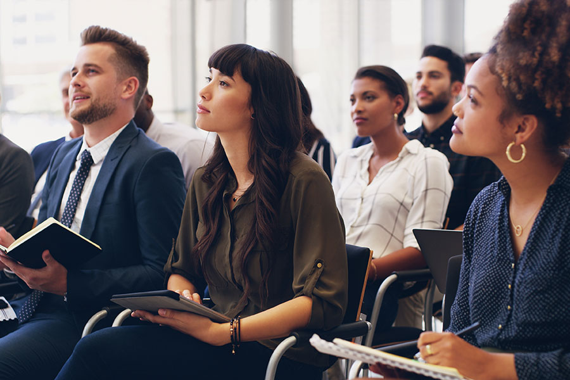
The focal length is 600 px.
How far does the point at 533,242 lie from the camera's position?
1295 millimetres

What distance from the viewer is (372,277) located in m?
2.51

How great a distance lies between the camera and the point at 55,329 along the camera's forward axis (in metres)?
2.09

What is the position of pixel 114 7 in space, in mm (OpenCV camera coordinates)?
(-1438, -1540, 5043)

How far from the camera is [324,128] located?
5324mm

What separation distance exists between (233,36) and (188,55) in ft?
1.39

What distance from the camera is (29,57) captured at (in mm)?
5031

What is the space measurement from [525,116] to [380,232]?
1.50 metres

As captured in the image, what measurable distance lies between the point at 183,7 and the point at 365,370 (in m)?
3.94

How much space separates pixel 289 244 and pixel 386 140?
144 centimetres

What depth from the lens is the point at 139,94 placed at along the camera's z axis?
8.50 feet

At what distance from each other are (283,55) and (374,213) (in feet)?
9.38

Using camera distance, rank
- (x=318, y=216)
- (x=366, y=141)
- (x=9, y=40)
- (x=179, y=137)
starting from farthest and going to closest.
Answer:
1. (x=9, y=40)
2. (x=366, y=141)
3. (x=179, y=137)
4. (x=318, y=216)

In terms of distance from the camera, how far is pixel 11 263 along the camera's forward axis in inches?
78.0

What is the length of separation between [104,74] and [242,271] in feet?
3.95

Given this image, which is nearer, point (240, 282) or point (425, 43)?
point (240, 282)

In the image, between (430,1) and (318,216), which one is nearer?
(318,216)

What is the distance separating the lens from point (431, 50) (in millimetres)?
3867

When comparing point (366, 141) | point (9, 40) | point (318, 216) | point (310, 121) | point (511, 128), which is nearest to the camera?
point (511, 128)

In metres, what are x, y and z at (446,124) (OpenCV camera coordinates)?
(0.96, -0.39, 3.52)

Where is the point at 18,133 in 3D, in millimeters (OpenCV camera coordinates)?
(-2248, -478, 5031)

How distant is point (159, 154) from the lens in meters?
2.22

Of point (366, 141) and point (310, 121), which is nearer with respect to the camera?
point (310, 121)
